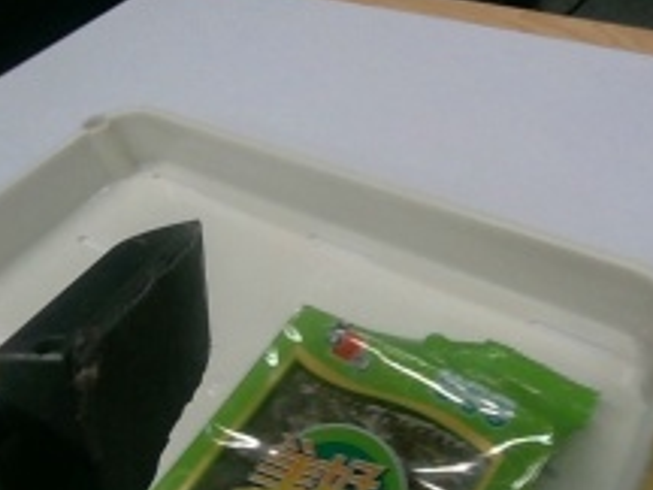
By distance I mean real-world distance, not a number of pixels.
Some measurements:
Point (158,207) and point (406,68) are 7.0 in apart.
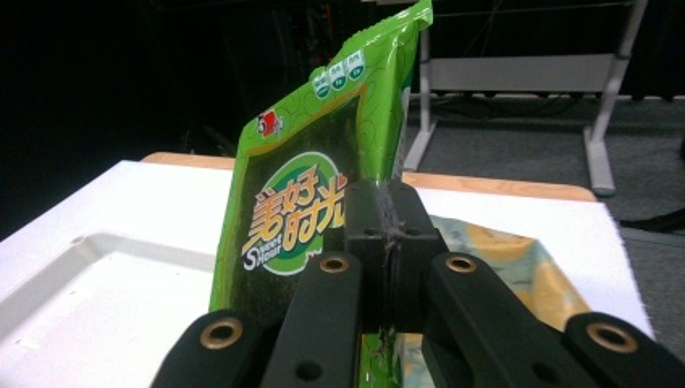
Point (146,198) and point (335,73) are 21.3 in apart.
